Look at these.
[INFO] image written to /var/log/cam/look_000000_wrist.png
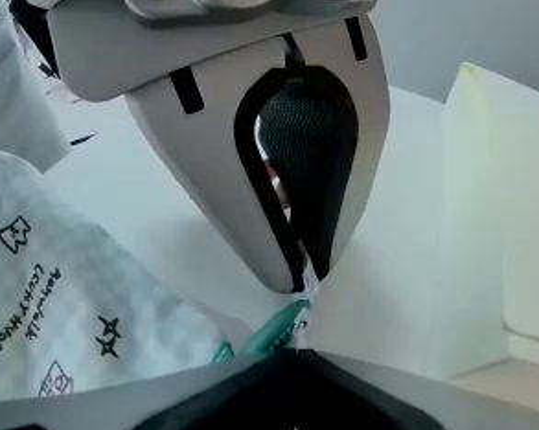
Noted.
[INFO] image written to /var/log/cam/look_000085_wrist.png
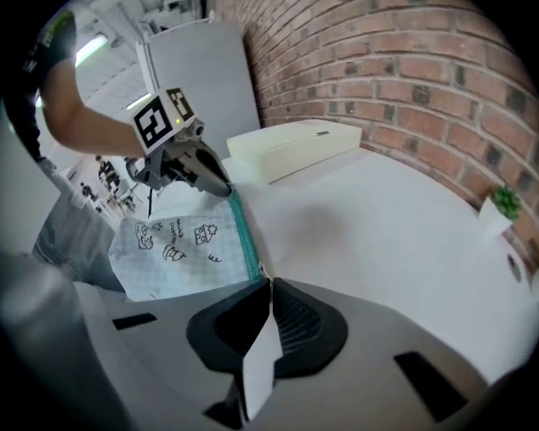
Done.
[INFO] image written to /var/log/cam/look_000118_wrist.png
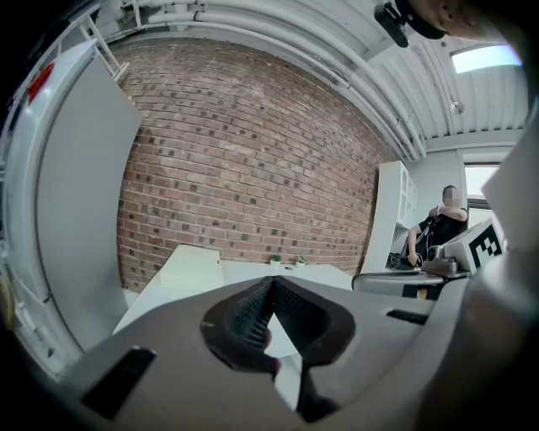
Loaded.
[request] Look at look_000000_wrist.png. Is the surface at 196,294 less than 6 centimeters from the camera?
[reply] no
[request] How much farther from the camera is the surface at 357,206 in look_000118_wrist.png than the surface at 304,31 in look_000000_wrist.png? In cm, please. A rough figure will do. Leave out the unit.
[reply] 106
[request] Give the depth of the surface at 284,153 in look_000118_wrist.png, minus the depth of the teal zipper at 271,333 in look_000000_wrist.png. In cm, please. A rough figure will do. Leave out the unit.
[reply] 73
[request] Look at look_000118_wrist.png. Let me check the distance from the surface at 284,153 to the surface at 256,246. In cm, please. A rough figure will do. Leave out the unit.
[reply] 67
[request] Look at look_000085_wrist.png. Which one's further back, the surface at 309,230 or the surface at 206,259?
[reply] surface at 309,230
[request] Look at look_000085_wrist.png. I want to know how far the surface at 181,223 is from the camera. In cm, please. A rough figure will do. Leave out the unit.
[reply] 15
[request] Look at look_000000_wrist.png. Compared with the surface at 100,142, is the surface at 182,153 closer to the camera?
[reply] yes
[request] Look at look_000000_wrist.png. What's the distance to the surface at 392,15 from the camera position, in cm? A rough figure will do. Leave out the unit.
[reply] 47
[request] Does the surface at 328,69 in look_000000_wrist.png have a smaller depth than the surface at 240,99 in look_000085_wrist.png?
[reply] yes
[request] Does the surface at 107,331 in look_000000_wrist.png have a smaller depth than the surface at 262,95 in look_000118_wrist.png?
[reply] yes
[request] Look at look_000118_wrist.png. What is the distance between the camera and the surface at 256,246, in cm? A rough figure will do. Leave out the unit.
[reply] 83
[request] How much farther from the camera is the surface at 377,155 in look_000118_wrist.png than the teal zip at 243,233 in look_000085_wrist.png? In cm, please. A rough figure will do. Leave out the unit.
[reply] 114
